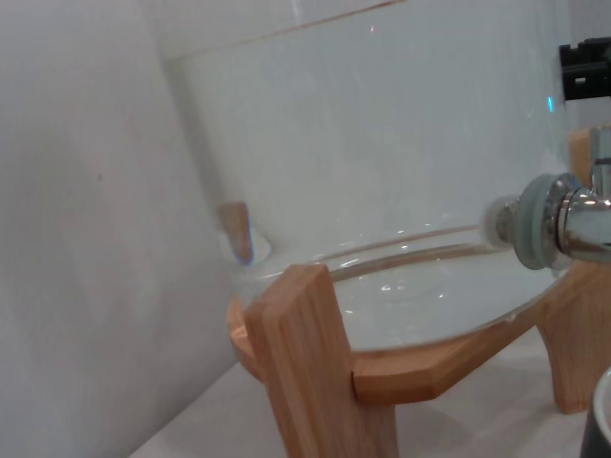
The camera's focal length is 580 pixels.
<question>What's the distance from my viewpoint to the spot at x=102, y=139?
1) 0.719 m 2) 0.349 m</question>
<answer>2</answer>
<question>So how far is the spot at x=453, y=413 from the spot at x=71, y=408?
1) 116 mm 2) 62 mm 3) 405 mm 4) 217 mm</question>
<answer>4</answer>
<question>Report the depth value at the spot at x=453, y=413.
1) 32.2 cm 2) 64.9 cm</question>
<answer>1</answer>
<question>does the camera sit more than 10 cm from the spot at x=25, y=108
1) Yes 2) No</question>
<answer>1</answer>
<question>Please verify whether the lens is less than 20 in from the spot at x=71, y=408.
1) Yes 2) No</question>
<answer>1</answer>
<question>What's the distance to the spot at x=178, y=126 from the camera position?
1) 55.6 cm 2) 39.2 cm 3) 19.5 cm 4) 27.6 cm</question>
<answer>2</answer>
